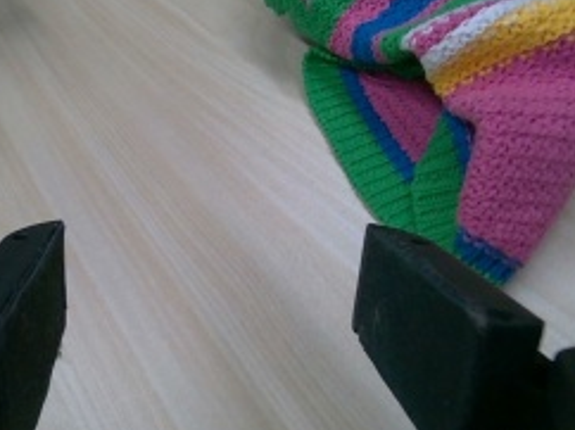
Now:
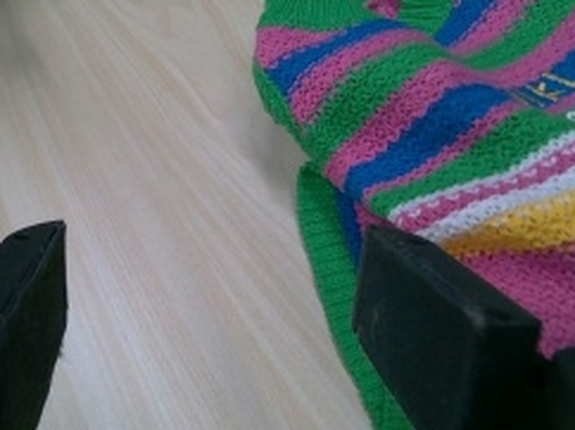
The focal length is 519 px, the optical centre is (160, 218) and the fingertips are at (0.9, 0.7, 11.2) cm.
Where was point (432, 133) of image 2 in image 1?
out of view
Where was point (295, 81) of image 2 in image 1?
out of view
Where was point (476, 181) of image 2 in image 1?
[480, 0]
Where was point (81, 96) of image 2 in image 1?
[82, 39]
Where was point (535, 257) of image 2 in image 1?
[547, 55]
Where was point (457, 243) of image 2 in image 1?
[471, 56]
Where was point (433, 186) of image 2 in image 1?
[440, 12]
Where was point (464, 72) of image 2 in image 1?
out of view
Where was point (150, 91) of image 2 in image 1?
[150, 25]
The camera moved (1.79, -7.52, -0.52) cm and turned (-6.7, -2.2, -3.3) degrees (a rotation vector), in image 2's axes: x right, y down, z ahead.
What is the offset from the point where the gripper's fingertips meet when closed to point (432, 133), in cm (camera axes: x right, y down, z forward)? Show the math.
Match in image 1: out of view, so can't triangulate
Depth by eye ≈ 18.1 cm
Right of the camera = (x - centre x) · depth / focal length = (432 - 160) · 18.1 / 519 = 9.5 cm
Down from the camera = (y - centre y) · depth / focal length = (133 - 218) · 18.1 / 519 = -3.0 cm
From the fingertips = (right, down, depth) - fingertips = (9.5, -3.0, 18.1) - (0.9, 0.7, 11.2) = (8.6, -3.7, 6.9) cm
Between the fingers? no
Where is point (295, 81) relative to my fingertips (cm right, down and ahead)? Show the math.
Match in image 1: out of view, so can't triangulate
Depth by eye ≈ 20.3 cm
Right of the camera = (x - centre x) · depth / focal length = (295 - 160) · 20.3 / 519 = 5.3 cm
Down from the camera = (y - centre y) · depth / focal length = (81 - 218) · 20.3 / 519 = -5.4 cm
From the fingertips = (right, down, depth) - fingertips = (5.3, -5.4, 20.3) - (0.9, 0.7, 11.2) = (4.4, -6.1, 9.1) cm
Between the fingers? no
